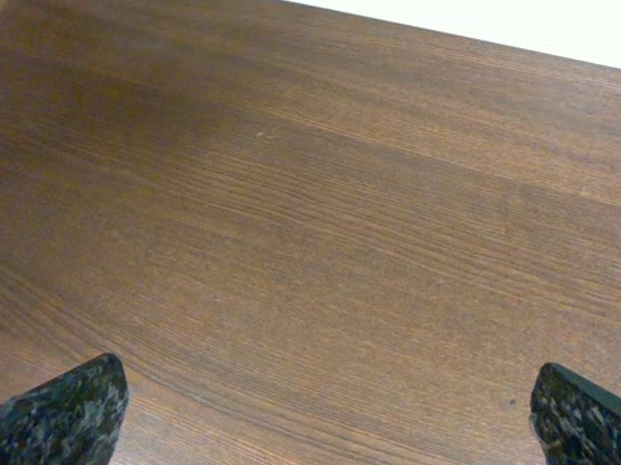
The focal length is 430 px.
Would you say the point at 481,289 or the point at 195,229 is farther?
the point at 195,229

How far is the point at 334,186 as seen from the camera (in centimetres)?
39.8

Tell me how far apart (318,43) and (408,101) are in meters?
0.12

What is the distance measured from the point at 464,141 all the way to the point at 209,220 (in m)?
0.25

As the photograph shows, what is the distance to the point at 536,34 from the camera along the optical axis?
0.40 metres

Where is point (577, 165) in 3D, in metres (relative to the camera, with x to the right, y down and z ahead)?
(0.244, -0.061, 0.370)

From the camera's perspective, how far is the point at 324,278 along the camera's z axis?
1.214 feet

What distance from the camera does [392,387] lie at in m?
0.33

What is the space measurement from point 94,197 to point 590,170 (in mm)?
471

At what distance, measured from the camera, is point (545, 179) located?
0.37 m

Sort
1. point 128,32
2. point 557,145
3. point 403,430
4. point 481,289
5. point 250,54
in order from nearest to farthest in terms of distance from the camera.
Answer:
point 403,430 → point 481,289 → point 557,145 → point 250,54 → point 128,32

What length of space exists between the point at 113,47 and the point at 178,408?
1.315 ft

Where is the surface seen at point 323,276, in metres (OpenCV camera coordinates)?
(0.012, 0.038, 0.371)

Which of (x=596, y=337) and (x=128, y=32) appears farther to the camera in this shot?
(x=128, y=32)

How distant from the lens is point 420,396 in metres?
0.33

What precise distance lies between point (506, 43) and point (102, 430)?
18.78 inches

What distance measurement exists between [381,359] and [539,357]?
4.92 inches

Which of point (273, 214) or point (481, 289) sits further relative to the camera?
point (273, 214)

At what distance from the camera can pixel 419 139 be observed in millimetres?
402

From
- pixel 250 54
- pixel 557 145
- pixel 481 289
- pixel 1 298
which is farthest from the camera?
pixel 250 54

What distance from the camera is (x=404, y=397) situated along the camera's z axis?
1.078 ft

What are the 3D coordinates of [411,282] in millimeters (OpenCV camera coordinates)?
(86, 43, 358)

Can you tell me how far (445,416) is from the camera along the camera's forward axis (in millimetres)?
320
